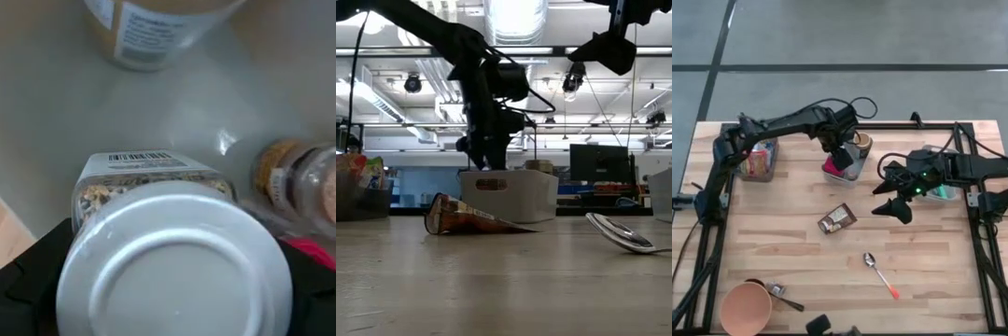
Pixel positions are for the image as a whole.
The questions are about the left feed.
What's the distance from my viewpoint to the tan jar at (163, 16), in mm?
about 90mm
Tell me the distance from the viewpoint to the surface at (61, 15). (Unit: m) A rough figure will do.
about 0.16m
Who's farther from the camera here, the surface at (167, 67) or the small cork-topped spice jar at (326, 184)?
the surface at (167, 67)
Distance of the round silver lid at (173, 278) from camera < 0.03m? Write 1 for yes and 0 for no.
0
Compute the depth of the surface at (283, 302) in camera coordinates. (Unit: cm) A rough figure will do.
about 7cm
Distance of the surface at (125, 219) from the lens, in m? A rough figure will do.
about 0.06m
